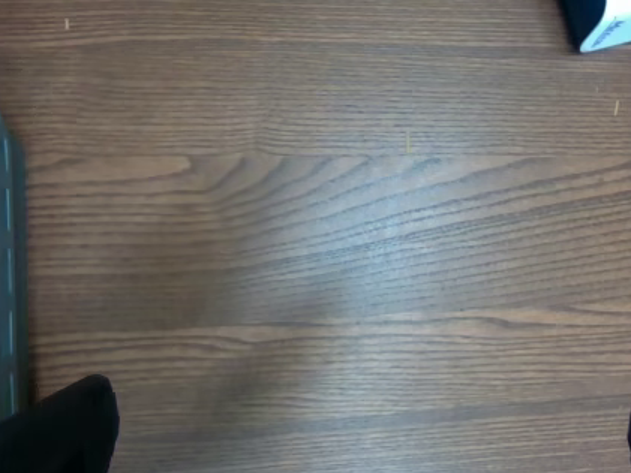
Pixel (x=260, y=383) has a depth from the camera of 35 cm.
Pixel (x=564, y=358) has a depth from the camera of 36 cm.
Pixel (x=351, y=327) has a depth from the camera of 36 cm.
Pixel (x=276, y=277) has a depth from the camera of 36 cm.
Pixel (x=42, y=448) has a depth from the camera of 8 cm.
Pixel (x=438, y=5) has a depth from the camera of 38 cm.
